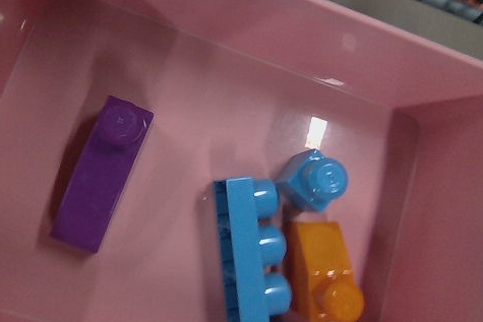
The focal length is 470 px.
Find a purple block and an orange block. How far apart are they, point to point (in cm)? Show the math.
Purple block: pixel (115, 140), depth ≈ 29.0 cm
Orange block: pixel (327, 295), depth ≈ 28.7 cm
Offset in the image plane ≈ 16.0 cm
Depth offset = 29.0 − 28.7 = 0.3 cm
Total distance = √(offset in the image plane² + depth offset²) = √(16.0² + 0.3²) = 16.0 cm
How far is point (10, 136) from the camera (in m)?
0.324
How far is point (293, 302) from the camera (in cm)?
32.5
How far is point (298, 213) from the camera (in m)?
0.349
